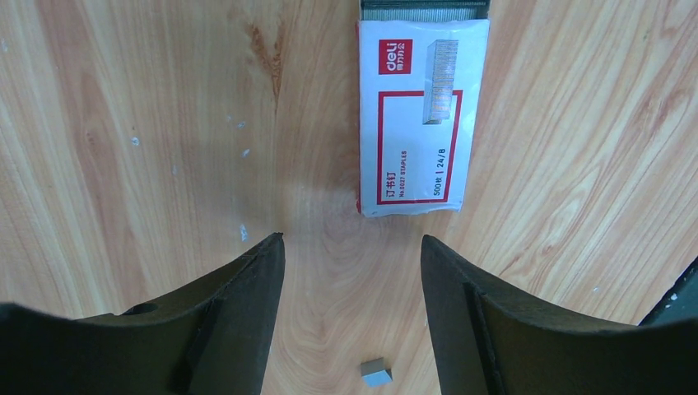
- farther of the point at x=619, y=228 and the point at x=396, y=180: The point at x=619, y=228
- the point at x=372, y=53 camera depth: 4 in
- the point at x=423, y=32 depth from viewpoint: 4 in
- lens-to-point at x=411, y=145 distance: 5 in
